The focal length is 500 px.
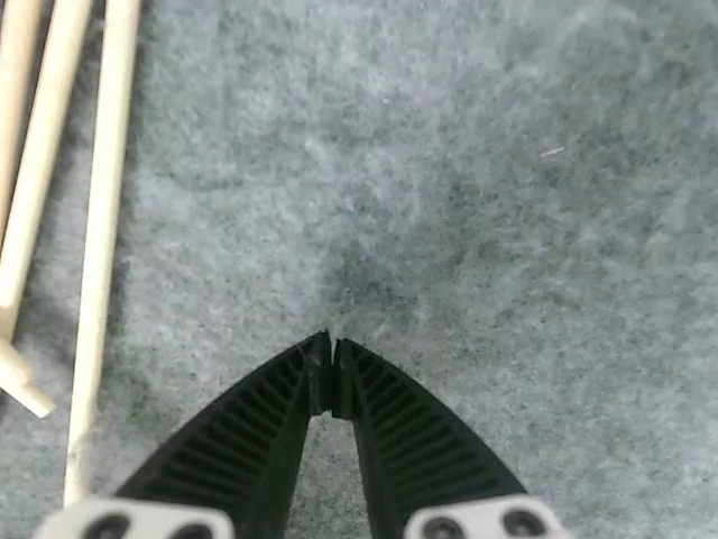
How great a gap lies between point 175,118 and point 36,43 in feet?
0.10

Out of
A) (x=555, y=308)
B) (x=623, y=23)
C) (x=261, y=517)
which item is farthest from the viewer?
(x=555, y=308)

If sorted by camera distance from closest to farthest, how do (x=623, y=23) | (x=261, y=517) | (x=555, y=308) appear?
1. (x=261, y=517)
2. (x=623, y=23)
3. (x=555, y=308)

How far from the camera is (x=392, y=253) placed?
12.1 centimetres

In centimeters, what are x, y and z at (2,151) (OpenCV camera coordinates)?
(-7.7, -2.5, 10.6)

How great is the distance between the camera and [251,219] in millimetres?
118

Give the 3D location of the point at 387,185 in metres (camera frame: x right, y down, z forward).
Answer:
(0.004, -0.019, 0.115)

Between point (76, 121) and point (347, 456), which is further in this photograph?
point (347, 456)

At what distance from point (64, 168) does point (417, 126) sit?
79mm

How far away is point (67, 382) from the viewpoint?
0.13 m

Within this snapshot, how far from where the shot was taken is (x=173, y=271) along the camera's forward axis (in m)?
0.12

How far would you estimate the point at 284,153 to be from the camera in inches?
4.45

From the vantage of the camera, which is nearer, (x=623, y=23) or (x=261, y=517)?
(x=261, y=517)

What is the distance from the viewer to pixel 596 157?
0.373 ft

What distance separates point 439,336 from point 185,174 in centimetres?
7.2

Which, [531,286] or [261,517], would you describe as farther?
[531,286]

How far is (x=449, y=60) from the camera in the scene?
0.11m

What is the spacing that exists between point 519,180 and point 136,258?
92mm

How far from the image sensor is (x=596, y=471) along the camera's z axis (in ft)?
0.47

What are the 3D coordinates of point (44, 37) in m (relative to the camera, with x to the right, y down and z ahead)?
(-0.067, -0.048, 0.103)

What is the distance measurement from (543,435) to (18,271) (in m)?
0.14

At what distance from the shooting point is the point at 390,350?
0.13 m

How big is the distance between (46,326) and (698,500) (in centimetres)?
18.7
